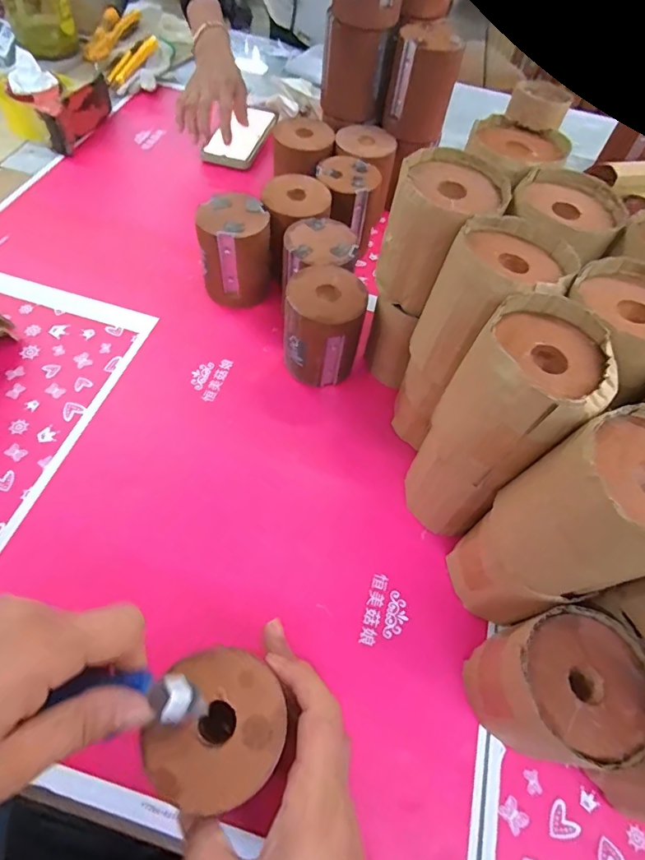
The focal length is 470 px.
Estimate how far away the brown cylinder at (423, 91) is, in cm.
57.8
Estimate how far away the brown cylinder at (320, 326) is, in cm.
48.9
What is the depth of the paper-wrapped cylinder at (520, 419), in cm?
36.3
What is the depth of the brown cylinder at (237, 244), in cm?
54.1
